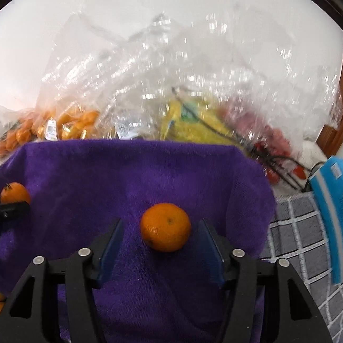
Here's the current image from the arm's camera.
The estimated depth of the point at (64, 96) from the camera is 21.8 cm.
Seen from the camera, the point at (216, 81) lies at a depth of 16.8 cm.
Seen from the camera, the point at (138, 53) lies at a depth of 19.1 cm.
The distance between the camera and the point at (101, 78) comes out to 21.2 cm.
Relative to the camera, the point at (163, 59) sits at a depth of 17.8 cm.
